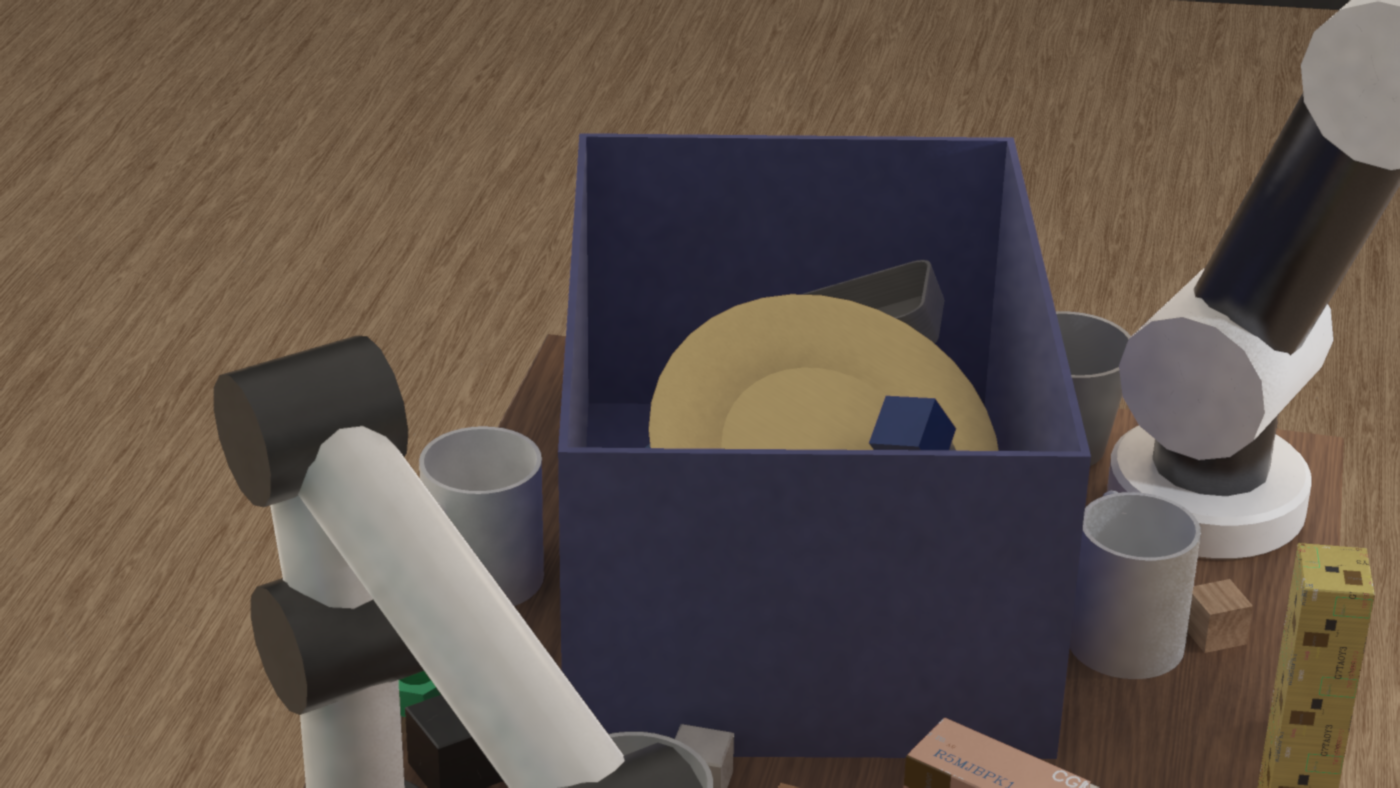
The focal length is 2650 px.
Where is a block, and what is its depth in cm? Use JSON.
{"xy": [912, 425], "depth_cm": 163.6}
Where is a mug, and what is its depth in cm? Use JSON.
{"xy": [492, 514], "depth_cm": 168.9}
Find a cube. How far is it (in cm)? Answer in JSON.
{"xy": [1219, 616], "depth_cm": 169.0}
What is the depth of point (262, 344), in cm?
317.6
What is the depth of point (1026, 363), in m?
1.725
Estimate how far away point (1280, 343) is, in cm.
172.2
